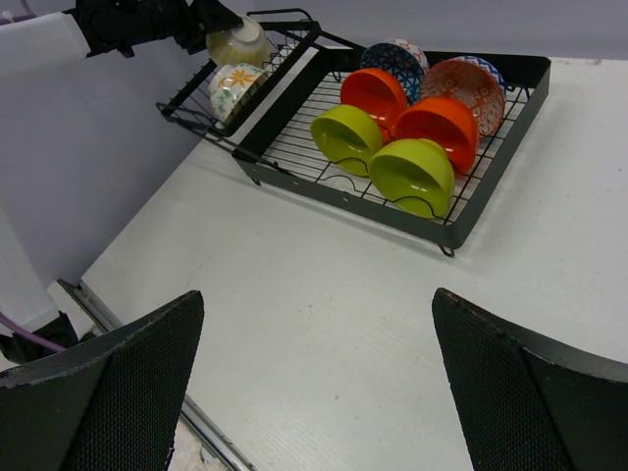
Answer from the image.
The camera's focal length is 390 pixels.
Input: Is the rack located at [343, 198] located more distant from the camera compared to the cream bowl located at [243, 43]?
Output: No
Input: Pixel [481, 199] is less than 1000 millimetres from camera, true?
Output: Yes
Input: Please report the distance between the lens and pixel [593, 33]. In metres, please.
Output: I'd estimate 0.539 metres.
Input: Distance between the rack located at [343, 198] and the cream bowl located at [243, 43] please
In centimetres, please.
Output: About 35.2 centimetres apart.
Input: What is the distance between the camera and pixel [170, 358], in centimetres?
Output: Pixel [170, 358] sits about 11.4 centimetres away.
